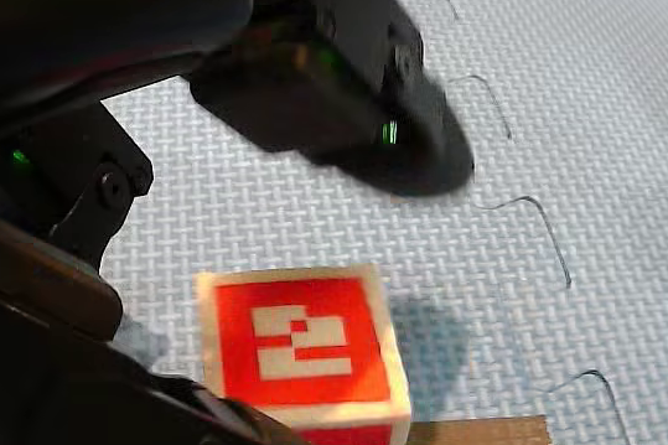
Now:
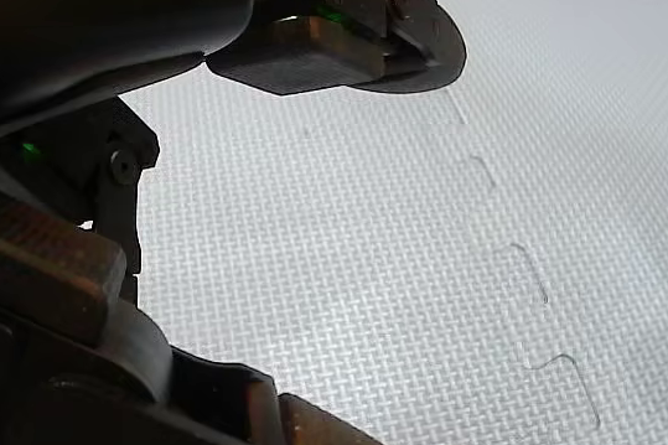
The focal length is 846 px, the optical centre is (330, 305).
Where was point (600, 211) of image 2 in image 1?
[584, 59]
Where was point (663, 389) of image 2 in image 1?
[656, 256]
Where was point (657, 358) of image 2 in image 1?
[648, 219]
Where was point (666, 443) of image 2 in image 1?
[658, 320]
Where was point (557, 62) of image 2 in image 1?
out of view
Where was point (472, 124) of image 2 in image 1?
out of view
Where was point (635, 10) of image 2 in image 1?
out of view
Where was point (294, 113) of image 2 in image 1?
out of view
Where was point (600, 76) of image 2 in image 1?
out of view
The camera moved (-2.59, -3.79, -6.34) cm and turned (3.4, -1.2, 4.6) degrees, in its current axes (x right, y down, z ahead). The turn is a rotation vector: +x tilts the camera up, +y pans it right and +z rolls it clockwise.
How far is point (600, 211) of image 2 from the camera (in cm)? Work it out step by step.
Same point in image 1: (584, 59)
Lens distortion: too large to triangulate
Depth by eye ≈ 33.9 cm
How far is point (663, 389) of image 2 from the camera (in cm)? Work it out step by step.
Same point in image 1: (656, 256)
Lens distortion: too large to triangulate
Depth by eye ≈ 27.4 cm
